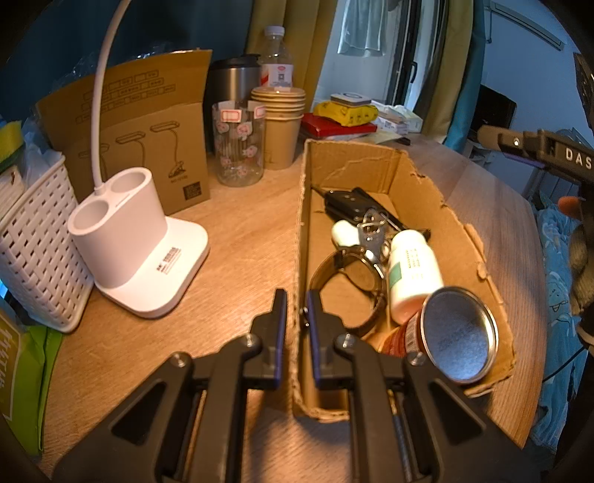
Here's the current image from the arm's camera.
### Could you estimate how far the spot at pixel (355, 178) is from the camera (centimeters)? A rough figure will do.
Approximately 28 centimeters.

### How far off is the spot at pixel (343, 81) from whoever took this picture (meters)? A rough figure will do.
Roughly 1.86 meters from the viewpoint.

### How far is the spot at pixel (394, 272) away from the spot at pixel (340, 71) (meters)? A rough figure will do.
Roughly 2.34 meters in a straight line.

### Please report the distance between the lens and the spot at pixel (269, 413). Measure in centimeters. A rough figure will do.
Somewhere near 11 centimeters.

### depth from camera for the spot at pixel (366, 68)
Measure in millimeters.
I'd say 1499 millimeters.

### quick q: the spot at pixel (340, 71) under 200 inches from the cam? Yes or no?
Yes

